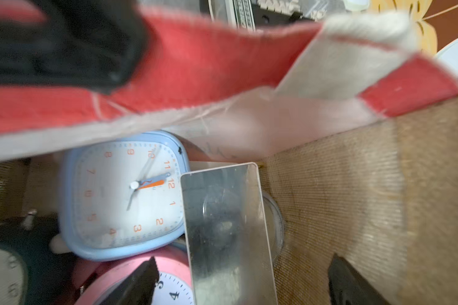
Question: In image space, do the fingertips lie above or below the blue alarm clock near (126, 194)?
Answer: below

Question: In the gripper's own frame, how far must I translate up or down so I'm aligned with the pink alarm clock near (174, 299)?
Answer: down by 7.5cm

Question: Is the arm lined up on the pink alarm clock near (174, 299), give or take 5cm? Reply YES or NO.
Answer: NO

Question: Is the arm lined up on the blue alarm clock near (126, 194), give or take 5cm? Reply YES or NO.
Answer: NO

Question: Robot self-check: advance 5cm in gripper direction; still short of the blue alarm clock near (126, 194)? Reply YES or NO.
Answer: YES

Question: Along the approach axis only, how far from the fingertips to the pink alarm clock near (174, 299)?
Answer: 3.2cm

